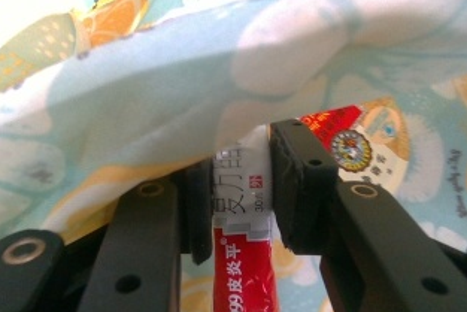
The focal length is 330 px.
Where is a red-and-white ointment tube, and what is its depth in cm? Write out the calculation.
Position in the image: (245, 287)
Edges: (215, 238), (270, 238)
Size in the image = 270 - 215 = 55 px
Actual size: about 1.6 cm
Distance from the camera = focal length * actual size / size in the image = 330 * 1.6 / 55 = 9.6 cm
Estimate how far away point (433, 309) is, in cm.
4.6
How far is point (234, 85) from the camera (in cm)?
6.3
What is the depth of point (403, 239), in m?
0.06
